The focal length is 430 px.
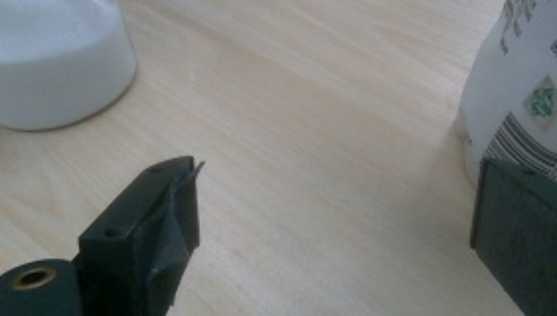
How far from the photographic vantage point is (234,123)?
199mm

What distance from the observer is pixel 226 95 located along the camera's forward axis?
211 mm

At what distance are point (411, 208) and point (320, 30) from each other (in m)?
0.125

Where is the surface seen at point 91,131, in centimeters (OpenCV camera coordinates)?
(-8.5, -1.2, 19.8)

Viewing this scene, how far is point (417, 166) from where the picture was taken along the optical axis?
0.584ft

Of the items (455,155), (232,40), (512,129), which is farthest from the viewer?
(232,40)

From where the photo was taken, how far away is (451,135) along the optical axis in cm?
18.9

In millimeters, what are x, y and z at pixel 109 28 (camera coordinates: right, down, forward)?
(-73, -56, 187)

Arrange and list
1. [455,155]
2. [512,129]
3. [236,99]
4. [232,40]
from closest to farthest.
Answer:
[512,129] < [455,155] < [236,99] < [232,40]

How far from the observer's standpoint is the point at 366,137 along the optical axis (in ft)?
0.622

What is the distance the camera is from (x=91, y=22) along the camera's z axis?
0.178 m

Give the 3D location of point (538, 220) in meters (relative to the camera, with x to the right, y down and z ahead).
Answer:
(0.047, 0.011, 0.076)

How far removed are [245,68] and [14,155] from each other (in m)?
0.114

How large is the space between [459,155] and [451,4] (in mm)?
125

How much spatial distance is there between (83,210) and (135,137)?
40mm

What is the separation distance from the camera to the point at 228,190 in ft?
0.571

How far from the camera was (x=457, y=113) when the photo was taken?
0.639ft

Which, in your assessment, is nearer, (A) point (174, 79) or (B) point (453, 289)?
(B) point (453, 289)

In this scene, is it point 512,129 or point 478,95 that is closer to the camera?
point 512,129

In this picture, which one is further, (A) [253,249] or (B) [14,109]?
(B) [14,109]

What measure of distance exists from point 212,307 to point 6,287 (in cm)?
9.6

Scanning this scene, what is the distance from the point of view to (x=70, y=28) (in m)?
0.173

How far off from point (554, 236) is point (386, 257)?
0.084 m
